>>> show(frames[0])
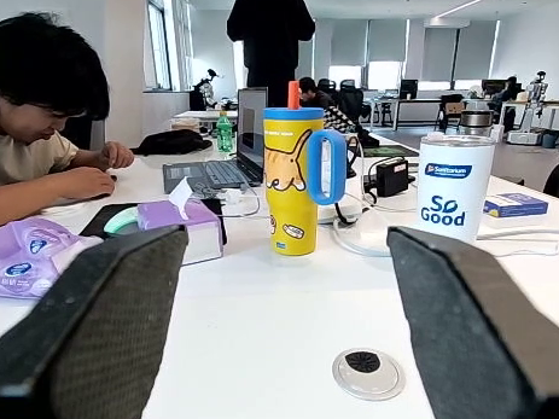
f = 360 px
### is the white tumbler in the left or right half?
Right.

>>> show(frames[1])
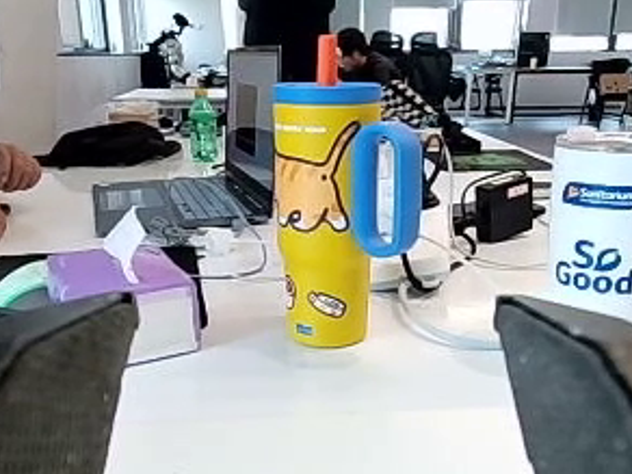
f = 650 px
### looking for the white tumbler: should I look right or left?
Right.

